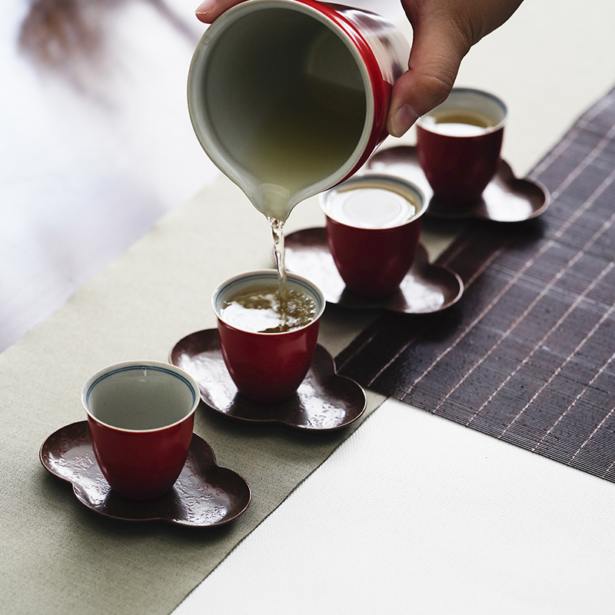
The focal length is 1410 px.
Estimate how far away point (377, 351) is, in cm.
86.9
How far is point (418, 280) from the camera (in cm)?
93.1
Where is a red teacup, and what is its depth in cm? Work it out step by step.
Position in the image: (140, 425)
Edge pixels: (140, 360), (141, 499)
Size in the image = √((141 - 140)² + (499 - 360)²) = 139 px
True size ≈ 7.2 cm
Distance = focal length · true size / size in the image = 1410 · 7.2 / 139 = 73.0 cm
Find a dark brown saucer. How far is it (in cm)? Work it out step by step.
Position in the image: (174, 506)
Edge pixels: (41, 460), (248, 505)
Size in the image = √((248 - 41)² + (505 - 460)²) = 212 px
True size ≈ 11.3 cm
Distance = focal length · true size / size in the image = 1410 · 11.3 / 212 = 75.2 cm
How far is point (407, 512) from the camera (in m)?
0.749
